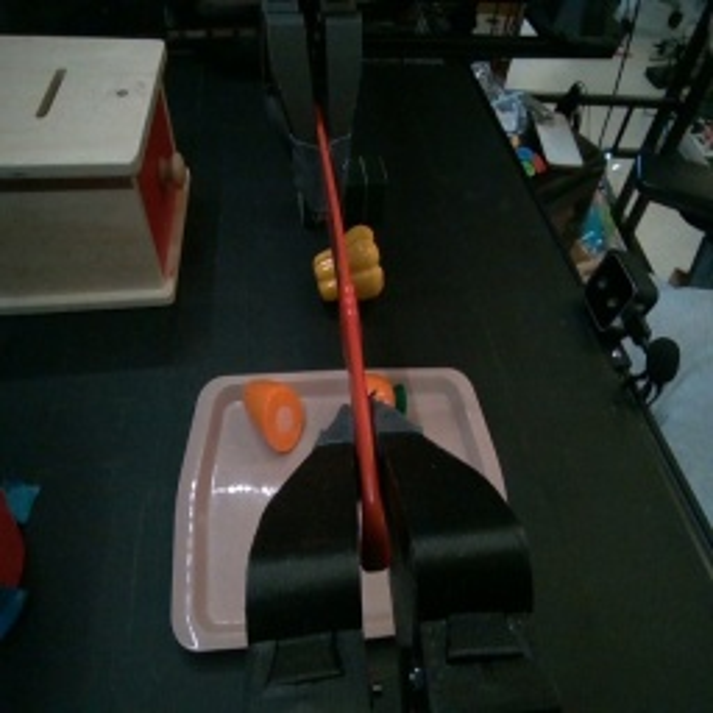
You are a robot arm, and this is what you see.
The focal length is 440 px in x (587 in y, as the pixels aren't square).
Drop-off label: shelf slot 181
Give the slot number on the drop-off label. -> Slot 181
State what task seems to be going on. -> Two grippers seem to be holding or passing a long red object between them.
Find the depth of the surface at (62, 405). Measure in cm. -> Its depth is about 33.1 cm.
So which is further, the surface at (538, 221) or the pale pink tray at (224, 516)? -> The surface at (538, 221).
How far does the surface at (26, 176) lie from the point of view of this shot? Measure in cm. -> 30.7 cm or so.
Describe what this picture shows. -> Two black grippers hold a long red object above a dark table with a pale pink tray, orange toy food pieces, a yellow toy pepper and a wooden box with a slot in its top.
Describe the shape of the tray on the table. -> The tray is a rectangle with rounded corners and a raised rim.
